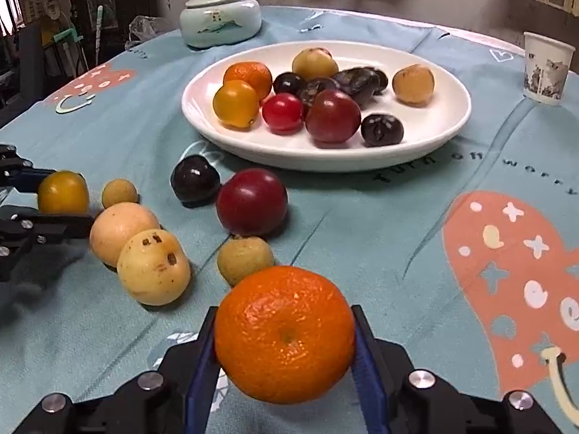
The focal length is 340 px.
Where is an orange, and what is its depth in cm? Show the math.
Position in the image: (284, 328)
Edge pixels: (214, 335), (354, 335)
Size in the image = 354 - 214 = 140 px
Actual size ≈ 4.2 cm
Distance from the camera = focal length * actual size / size in the image = 340 * 4.2 / 140 = 10.2 cm
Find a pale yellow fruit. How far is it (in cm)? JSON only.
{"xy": [154, 268], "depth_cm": 15.4}
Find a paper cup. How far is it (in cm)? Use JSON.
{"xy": [547, 57], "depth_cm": 27.7}
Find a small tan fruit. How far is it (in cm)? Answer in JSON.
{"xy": [120, 190], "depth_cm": 21.7}
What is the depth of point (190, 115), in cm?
24.3
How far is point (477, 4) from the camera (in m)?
0.749
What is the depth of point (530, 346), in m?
0.134
